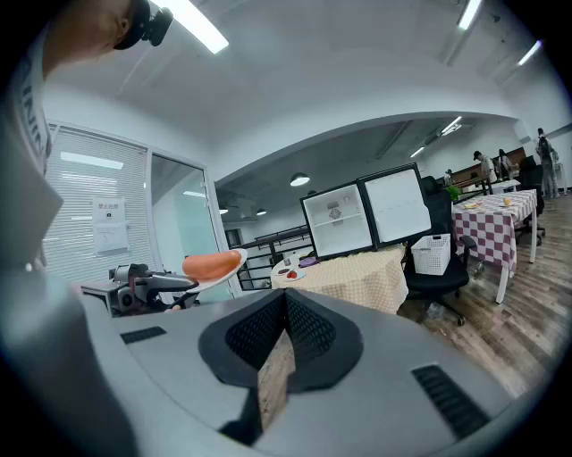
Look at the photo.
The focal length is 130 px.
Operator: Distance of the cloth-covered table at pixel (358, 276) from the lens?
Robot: 0.54 m.
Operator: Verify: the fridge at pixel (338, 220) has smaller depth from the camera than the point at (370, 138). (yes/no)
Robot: Yes.
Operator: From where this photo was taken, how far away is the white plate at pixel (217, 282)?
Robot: 0.19 m.
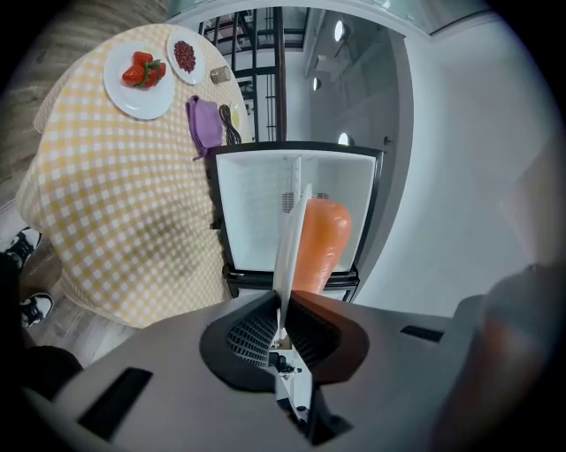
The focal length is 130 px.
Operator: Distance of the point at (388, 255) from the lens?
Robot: 1.32 m.
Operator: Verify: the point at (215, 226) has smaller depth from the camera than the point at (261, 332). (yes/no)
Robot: No.
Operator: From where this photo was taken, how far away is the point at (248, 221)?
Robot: 0.53 m.
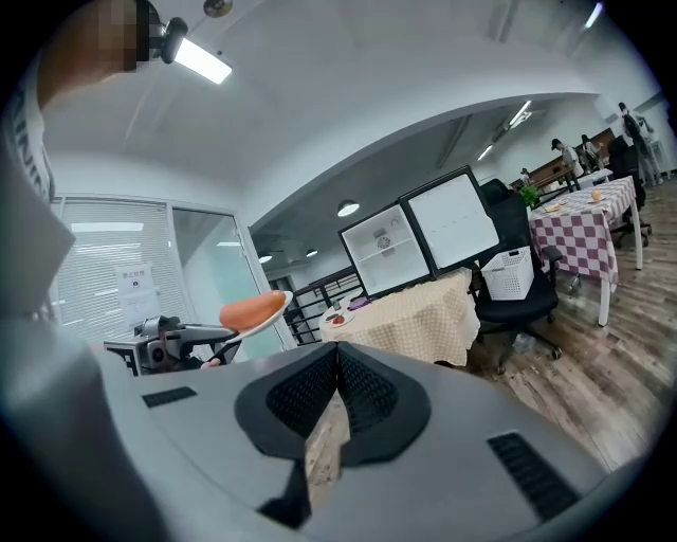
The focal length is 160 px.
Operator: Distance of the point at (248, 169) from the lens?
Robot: 2.01 m.
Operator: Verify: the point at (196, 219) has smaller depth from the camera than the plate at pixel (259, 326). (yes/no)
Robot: No.
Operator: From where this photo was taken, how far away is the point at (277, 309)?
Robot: 0.21 m.
